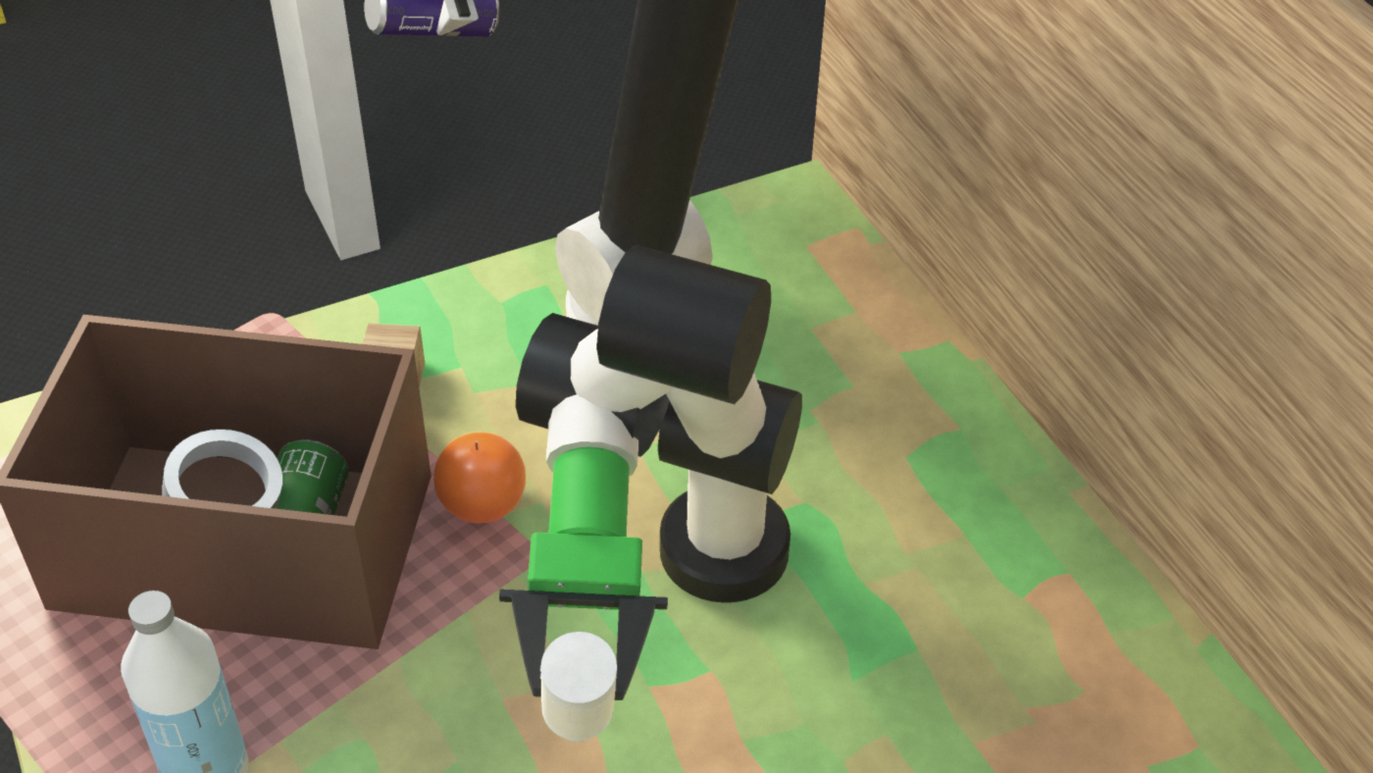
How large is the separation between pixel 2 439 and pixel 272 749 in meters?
0.462

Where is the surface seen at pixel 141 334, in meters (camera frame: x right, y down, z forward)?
(-0.483, -0.047, 1.533)

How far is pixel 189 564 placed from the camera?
144.4cm

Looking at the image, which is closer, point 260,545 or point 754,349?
point 754,349

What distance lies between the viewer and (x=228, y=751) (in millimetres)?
1367

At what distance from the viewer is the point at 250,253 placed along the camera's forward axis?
10.481 feet

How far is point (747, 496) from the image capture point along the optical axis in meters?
1.474

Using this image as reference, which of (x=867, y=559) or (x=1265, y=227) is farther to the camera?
(x=867, y=559)

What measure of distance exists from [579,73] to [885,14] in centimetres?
194.0

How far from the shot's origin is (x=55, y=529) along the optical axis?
4.699 ft

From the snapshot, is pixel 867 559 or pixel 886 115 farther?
pixel 886 115

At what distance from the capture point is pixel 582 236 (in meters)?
1.660

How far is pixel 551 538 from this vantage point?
4.103 feet

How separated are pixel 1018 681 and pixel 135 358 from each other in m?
0.833

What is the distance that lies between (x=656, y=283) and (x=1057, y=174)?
50.5 cm

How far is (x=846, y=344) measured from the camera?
1.767 metres

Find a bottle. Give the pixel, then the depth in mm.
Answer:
(578, 686), 1162 mm

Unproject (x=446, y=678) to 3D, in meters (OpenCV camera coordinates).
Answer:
(-0.205, 0.250, 1.480)
